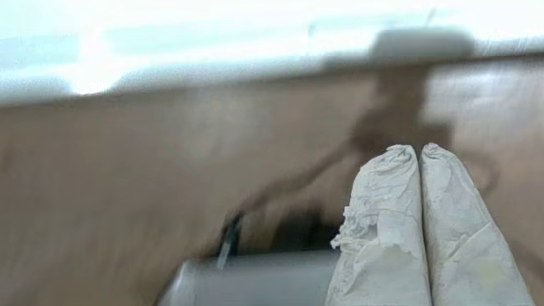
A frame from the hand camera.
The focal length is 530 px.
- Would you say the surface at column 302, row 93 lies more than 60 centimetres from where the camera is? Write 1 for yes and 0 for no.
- 1
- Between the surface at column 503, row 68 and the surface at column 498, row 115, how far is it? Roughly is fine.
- 7 centimetres
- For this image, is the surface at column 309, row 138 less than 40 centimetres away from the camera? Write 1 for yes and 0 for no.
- 0
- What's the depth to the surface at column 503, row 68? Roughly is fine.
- 73 centimetres
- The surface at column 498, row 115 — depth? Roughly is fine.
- 74 centimetres
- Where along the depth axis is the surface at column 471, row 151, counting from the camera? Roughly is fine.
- 76 centimetres
